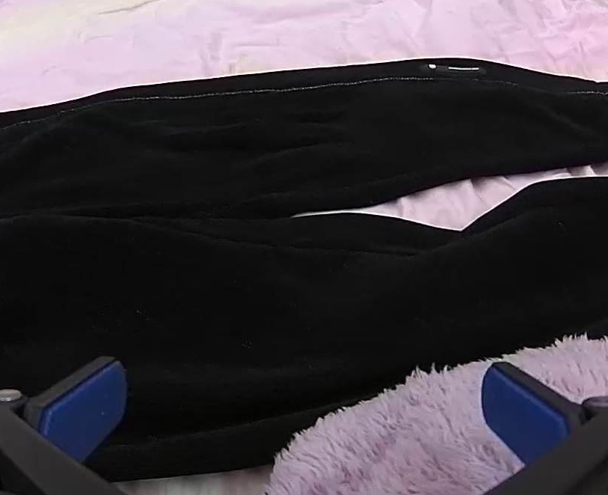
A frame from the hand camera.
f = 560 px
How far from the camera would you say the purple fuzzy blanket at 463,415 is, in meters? 0.192 m
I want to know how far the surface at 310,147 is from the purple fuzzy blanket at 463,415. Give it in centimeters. 34.1 cm
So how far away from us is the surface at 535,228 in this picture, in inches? 14.0 in
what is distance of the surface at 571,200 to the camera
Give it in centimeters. 36.9 cm
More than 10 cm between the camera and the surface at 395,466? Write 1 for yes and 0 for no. 1
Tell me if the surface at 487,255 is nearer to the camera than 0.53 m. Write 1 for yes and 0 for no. 1
